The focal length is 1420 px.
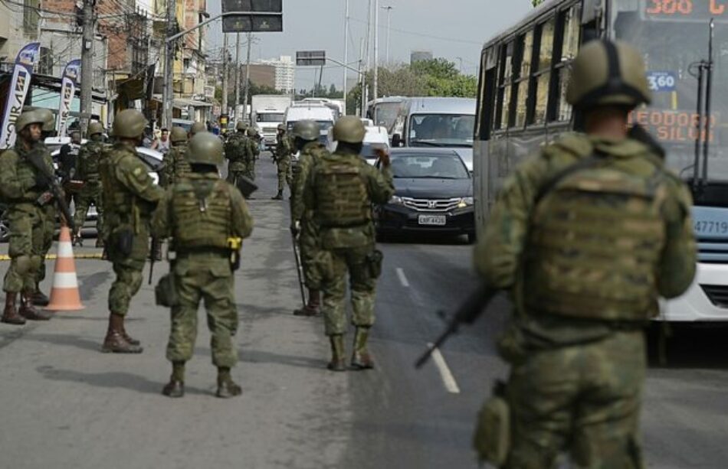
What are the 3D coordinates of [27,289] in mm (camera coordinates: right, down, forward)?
(-3174, 520, 13359)

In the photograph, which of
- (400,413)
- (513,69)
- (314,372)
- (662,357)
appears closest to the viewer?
(662,357)

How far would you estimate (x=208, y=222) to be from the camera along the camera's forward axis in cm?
900

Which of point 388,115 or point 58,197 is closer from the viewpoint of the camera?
point 58,197

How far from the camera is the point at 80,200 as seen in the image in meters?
20.2

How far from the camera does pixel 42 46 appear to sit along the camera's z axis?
2080 inches

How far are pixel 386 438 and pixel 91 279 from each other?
30.8 ft

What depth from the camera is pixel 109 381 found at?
10023 mm

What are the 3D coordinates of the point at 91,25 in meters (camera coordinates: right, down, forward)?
(-6.29, -4.83, 32.75)

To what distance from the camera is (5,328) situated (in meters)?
12.7

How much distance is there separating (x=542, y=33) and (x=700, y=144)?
127 inches

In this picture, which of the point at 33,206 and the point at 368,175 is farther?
the point at 33,206

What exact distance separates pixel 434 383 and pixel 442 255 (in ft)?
35.8

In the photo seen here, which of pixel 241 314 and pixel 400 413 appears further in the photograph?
pixel 241 314

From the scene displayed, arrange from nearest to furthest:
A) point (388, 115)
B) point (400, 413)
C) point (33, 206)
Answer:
1. point (400, 413)
2. point (33, 206)
3. point (388, 115)

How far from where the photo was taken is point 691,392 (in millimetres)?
9984

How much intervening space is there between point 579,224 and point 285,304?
33.6 ft

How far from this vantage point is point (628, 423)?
15.5ft

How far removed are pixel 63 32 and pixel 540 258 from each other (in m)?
50.8

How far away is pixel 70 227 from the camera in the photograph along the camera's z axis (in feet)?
44.9

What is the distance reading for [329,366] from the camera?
34.9ft

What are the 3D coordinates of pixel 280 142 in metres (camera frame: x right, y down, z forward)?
(-2.01, -2.21, 34.03)

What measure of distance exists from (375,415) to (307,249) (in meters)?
4.50
